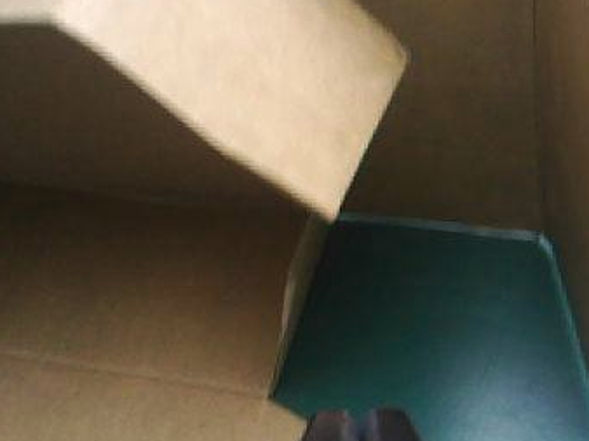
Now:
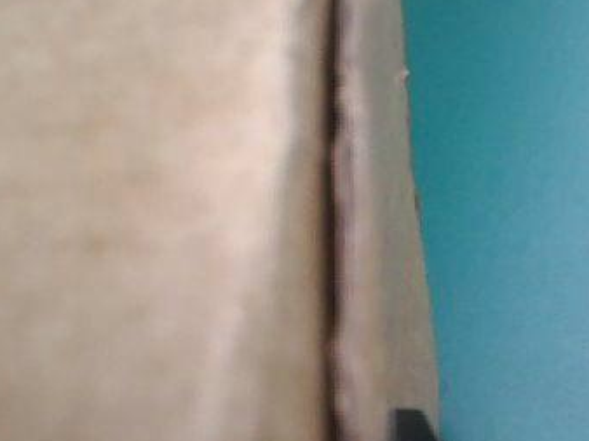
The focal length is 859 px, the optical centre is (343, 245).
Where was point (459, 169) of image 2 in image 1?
hidden
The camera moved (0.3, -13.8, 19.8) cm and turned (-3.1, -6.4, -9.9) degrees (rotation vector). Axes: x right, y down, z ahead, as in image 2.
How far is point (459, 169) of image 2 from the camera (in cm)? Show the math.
Same point in image 1: hidden, so can't triangulate
Depth by eye ≈ 30.7 cm
